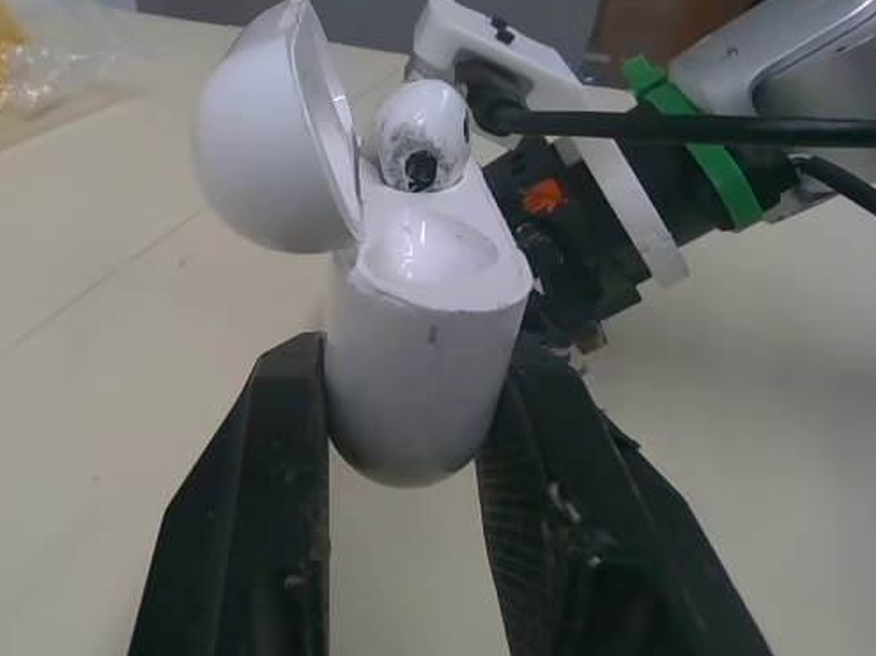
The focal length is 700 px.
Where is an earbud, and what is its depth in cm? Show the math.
Location: (422, 124)
Edges: (374, 136), (469, 136)
Apparent size = 469 - 374 = 95 px
Physical size ≈ 1.1 cm
Distance = focal length * physical size / apparent size = 700 * 1.1 / 95 = 8.1 cm
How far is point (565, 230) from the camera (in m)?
0.199
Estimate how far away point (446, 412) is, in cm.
7.4
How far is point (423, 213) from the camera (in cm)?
7.6
